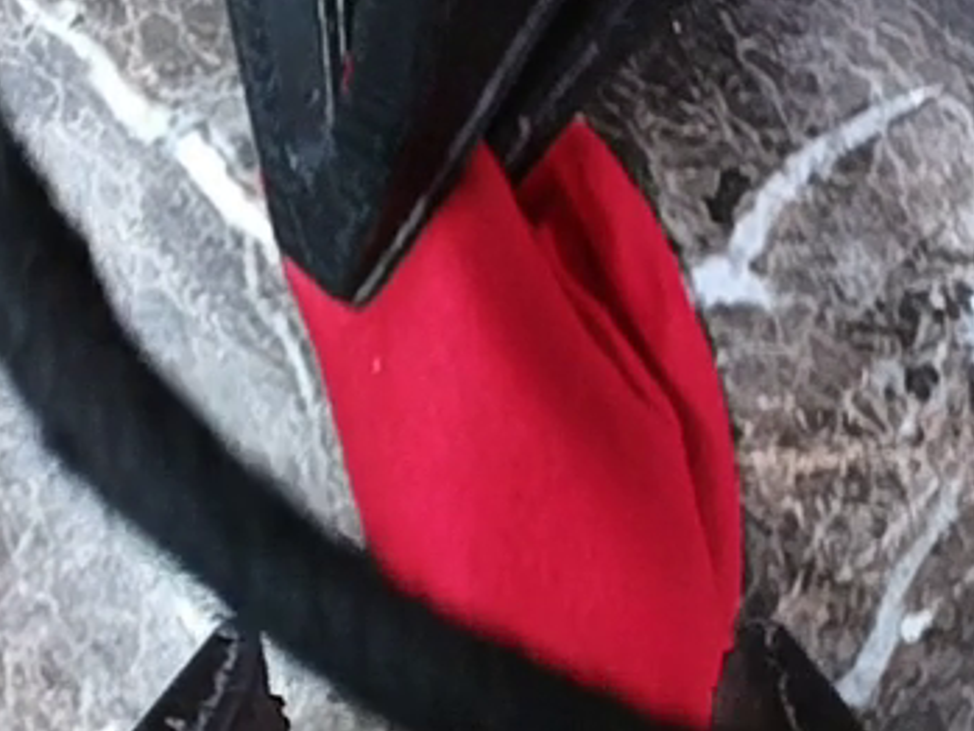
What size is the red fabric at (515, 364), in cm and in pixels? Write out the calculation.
Actual span ≈ 5.8 cm
Edges: (462, 183), (611, 689)
Span in pixels = √((611 − 462)² + (689 − 183)²) = 527 px
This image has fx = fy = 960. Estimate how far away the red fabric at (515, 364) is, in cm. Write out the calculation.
Depth = focal length × actual span / span in pixels = 960 × 5.8 / 527 = 10.6 cm
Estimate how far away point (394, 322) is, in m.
0.103
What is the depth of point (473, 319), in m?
0.098
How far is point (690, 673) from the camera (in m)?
0.104
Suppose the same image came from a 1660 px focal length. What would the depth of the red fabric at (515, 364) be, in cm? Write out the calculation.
Depth = focal length × actual span / span in pixels = 1660 × 5.8 / 527 = 18.3 cm
